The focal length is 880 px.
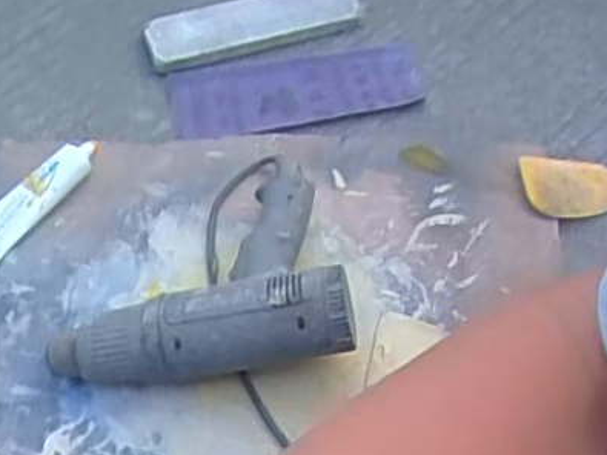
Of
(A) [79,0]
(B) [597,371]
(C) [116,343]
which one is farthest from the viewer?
(A) [79,0]

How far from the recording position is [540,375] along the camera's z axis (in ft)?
0.836

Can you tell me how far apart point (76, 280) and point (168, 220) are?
0.325 feet

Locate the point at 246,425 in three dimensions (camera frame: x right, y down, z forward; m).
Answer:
(-0.044, 0.153, 0.683)

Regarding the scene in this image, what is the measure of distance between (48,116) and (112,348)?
0.345m

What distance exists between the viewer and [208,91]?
3.080ft

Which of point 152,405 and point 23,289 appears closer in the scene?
point 152,405

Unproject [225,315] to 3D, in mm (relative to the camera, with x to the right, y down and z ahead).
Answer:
(-59, 66, 664)

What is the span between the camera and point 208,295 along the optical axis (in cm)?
68.7

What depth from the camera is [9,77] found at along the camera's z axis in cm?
93.3

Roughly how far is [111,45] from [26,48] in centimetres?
10.7

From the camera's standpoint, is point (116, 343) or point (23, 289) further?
point (23, 289)

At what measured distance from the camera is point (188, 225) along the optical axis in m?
0.812

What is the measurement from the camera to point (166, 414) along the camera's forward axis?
69.8 cm

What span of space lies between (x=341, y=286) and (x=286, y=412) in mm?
119

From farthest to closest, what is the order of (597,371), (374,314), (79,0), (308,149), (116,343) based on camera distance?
(79,0) > (308,149) > (374,314) > (116,343) > (597,371)

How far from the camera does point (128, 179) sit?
829mm

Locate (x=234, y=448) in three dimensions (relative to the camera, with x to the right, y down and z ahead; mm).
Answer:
(-53, 168, 672)

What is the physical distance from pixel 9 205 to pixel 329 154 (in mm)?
307

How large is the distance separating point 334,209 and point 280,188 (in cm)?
6.6

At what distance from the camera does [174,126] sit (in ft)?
3.048

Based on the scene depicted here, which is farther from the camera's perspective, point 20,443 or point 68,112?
point 68,112

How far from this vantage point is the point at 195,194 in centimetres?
82.5
